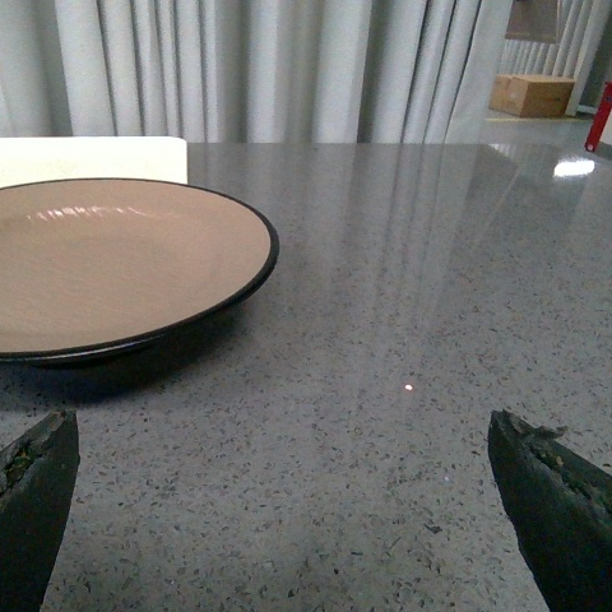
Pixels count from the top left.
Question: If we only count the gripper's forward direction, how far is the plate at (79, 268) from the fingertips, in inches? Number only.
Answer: 8.2

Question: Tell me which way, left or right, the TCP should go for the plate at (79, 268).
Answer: left

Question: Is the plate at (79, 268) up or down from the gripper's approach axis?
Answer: down

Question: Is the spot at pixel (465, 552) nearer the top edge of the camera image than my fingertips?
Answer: no

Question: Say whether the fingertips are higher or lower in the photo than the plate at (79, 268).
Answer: lower

